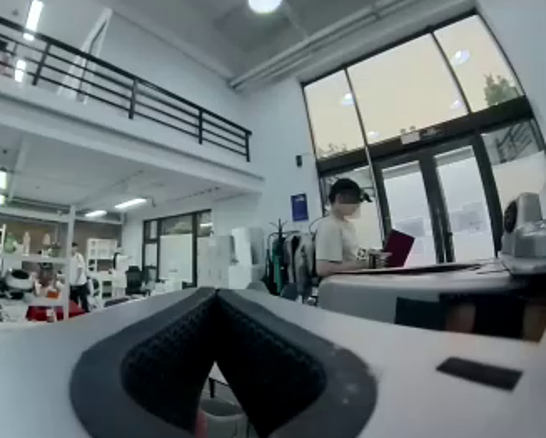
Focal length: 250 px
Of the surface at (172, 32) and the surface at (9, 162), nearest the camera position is the surface at (9, 162).
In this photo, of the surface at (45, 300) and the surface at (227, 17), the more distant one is the surface at (227, 17).
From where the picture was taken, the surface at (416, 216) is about 3.74 metres away.
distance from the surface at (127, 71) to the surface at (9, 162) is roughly 2.50 metres
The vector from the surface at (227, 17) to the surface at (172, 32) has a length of 1.36 metres.
